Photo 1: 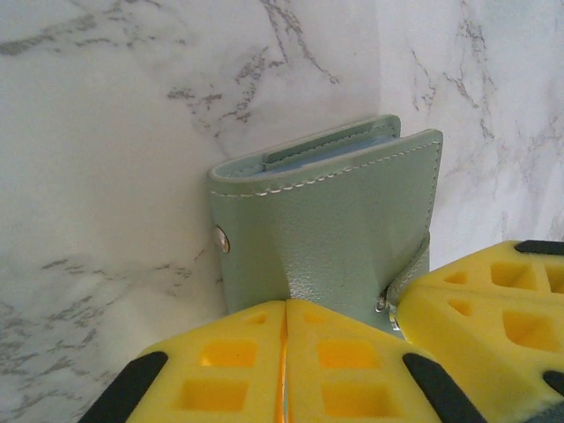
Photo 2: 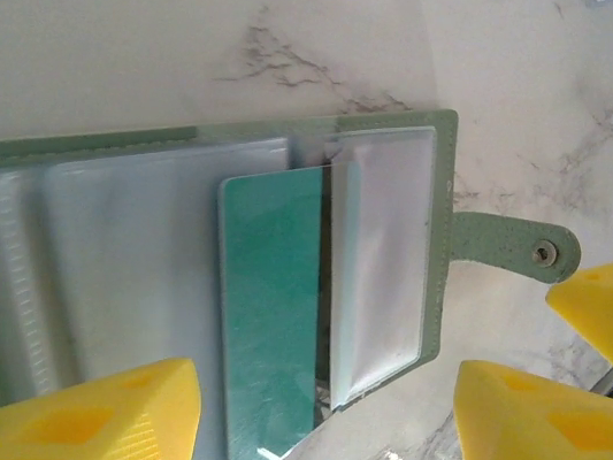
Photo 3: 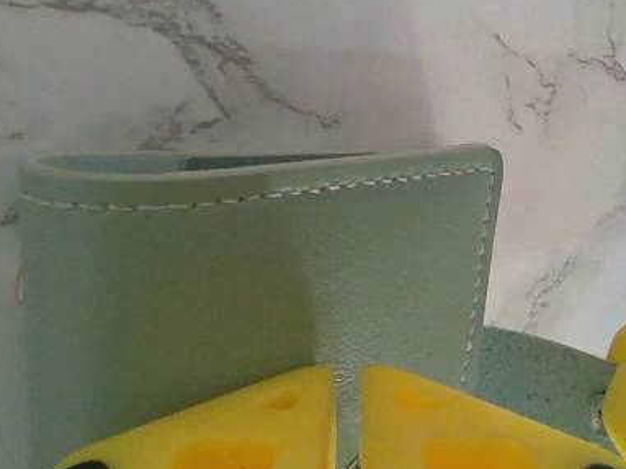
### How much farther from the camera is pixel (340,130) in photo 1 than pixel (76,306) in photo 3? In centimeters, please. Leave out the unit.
3.0

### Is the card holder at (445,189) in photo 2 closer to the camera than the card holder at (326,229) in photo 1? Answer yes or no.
no

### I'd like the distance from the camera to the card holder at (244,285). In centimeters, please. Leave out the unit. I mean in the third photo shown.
7.8

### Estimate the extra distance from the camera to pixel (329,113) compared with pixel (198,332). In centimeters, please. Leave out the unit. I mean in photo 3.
2.7

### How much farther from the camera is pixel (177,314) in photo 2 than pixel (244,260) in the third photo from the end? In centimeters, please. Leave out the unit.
2.4

